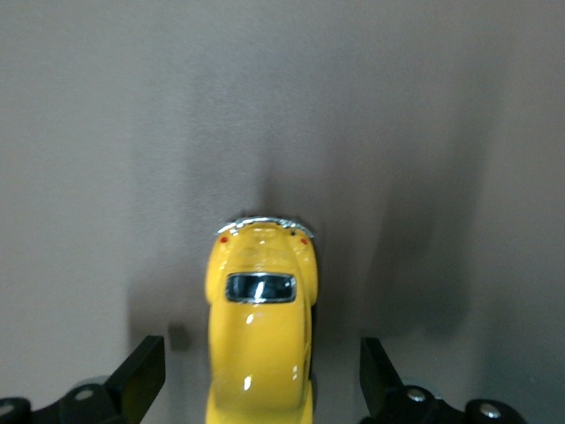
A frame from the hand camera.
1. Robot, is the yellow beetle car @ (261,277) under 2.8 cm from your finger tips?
No
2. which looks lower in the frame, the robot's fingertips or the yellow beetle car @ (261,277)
The robot's fingertips
